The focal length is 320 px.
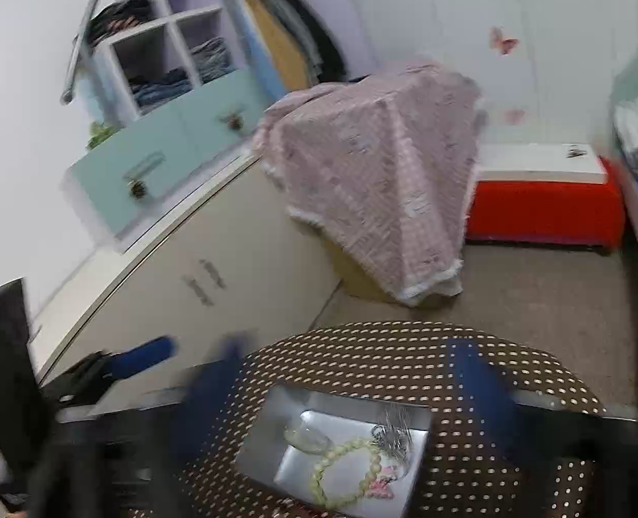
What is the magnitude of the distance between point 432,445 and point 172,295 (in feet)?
2.414

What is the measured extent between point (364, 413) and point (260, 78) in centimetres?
112.1

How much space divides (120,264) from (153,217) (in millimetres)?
175

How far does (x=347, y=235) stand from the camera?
1081 millimetres

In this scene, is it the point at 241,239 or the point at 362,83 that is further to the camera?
the point at 362,83

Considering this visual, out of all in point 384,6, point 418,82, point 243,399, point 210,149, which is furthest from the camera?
point 384,6

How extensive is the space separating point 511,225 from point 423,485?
3.959 feet

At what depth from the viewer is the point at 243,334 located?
3.235ft

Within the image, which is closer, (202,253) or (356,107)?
(356,107)

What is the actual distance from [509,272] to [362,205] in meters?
0.707

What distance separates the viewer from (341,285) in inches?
55.35

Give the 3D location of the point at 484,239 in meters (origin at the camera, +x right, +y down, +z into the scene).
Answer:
(0.739, -0.085, 1.275)

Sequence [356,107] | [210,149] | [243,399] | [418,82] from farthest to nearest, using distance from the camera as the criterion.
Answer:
[210,149]
[418,82]
[356,107]
[243,399]

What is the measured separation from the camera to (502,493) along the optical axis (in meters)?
0.164

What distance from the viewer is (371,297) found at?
1312 mm

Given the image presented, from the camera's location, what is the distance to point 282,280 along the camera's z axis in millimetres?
1111

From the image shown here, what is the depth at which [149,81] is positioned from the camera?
0.789 metres

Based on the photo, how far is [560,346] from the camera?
0.807 metres

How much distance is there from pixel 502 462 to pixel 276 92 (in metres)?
1.182

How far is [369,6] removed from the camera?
106.9 centimetres

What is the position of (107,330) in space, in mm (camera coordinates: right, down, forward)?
(-517, 173, 626)

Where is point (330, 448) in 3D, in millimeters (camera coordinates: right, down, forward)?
(7, 175, 254)

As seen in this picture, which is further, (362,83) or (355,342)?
(362,83)
